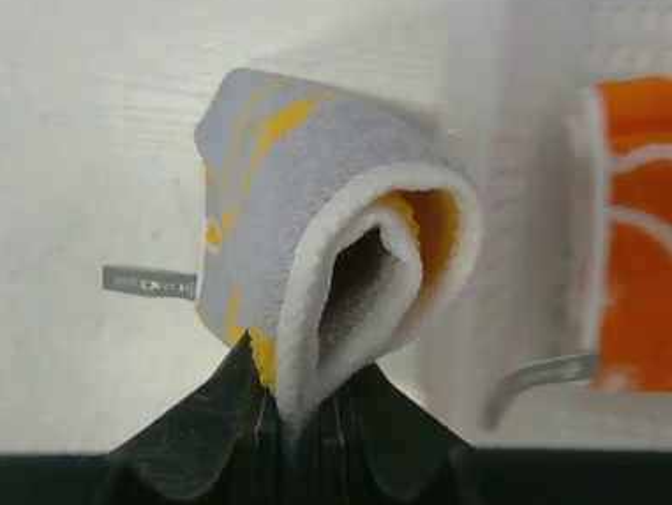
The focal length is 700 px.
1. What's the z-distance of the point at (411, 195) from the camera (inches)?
3.8 inches
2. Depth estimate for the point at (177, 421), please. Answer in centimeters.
8.8 centimeters
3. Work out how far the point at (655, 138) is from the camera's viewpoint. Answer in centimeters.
26.4 centimeters
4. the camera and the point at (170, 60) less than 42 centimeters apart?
Yes
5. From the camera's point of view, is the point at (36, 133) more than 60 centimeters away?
No
